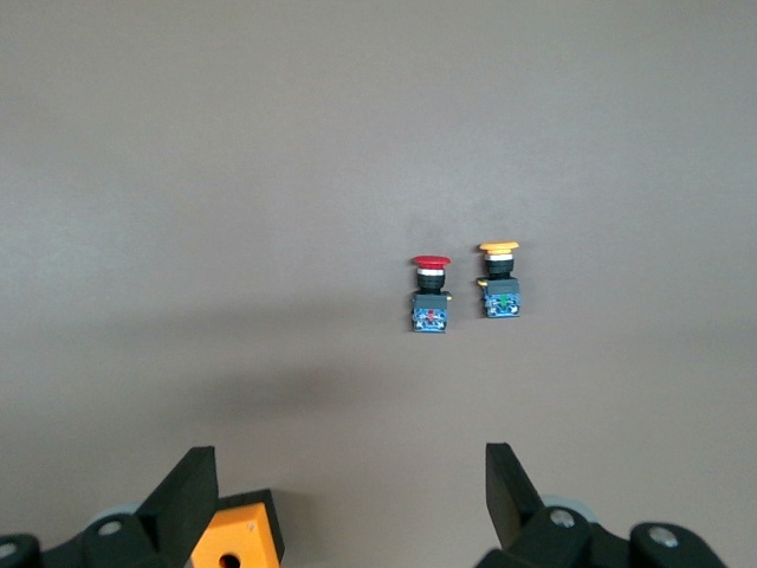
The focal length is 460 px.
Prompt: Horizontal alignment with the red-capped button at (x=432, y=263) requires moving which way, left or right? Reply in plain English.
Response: With respect to the fingers, the red-capped button at (x=432, y=263) is located on the right.

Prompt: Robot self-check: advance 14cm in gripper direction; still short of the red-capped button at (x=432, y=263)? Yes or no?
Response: yes

